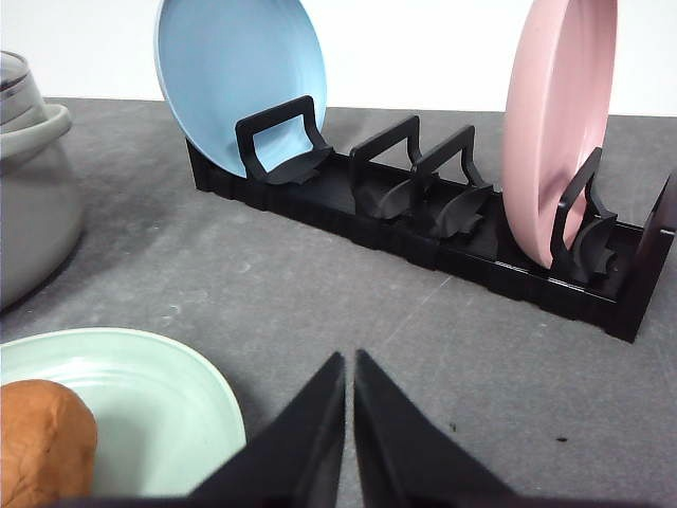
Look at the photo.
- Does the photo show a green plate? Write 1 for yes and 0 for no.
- 1
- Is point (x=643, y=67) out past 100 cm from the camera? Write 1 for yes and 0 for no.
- 0
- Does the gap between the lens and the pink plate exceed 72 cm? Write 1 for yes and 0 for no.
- 0
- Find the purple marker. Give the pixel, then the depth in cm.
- I'd need a view that shows the purple marker, and this one doesn't.
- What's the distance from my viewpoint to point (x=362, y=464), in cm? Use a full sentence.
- In camera coordinates, point (x=362, y=464) has a depth of 10.3 cm.
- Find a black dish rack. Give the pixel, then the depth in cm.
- (x=423, y=212), 36.1 cm
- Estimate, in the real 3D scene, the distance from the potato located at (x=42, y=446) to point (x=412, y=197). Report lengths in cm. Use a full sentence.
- A straight line from the potato located at (x=42, y=446) to point (x=412, y=197) would be 26.6 cm long.
